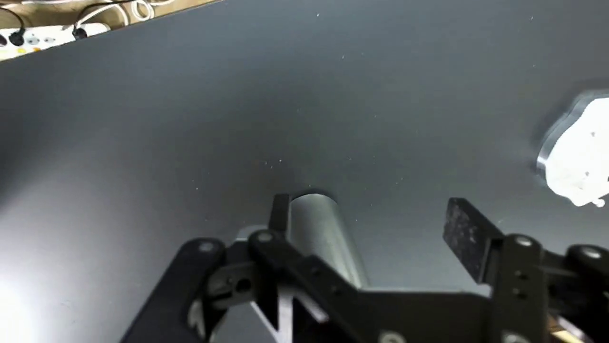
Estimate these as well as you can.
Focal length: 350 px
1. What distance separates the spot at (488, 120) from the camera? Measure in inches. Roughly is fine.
About 20 inches
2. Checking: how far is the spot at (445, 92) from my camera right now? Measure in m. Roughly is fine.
About 0.49 metres
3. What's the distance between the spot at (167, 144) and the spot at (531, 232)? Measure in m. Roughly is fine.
About 0.63 metres
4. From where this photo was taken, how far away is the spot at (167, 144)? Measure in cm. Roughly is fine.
About 45 centimetres
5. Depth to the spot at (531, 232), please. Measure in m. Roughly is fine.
About 0.63 metres
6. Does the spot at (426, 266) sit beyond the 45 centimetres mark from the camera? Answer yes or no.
Yes
